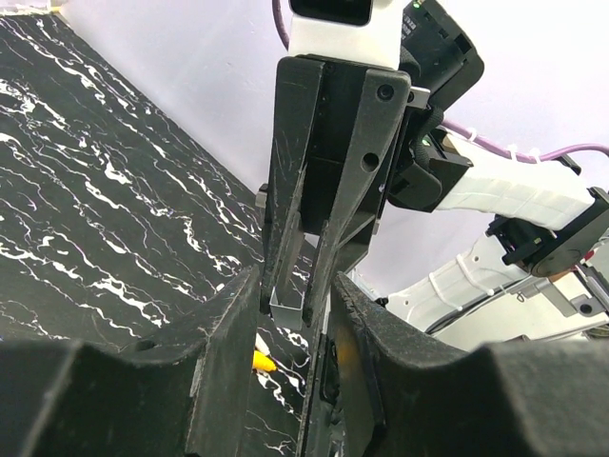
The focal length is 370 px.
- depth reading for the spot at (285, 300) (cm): 16.7
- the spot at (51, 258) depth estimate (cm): 40.4
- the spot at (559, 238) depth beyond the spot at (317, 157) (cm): 21.3
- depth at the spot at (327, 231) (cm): 17.3
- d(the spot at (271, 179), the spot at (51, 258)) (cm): 34.0
